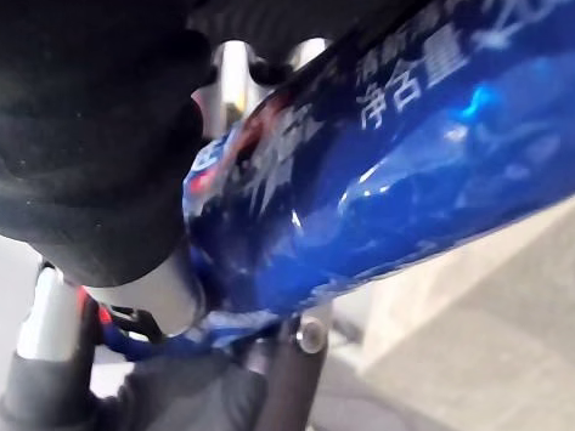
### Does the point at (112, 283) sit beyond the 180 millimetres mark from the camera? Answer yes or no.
No

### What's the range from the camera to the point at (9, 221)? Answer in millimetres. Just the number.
60

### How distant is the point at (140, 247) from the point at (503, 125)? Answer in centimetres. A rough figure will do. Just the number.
7

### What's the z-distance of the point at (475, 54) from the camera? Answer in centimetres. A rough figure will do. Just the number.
7

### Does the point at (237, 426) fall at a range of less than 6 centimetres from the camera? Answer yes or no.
No

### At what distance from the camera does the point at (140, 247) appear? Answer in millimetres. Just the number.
71

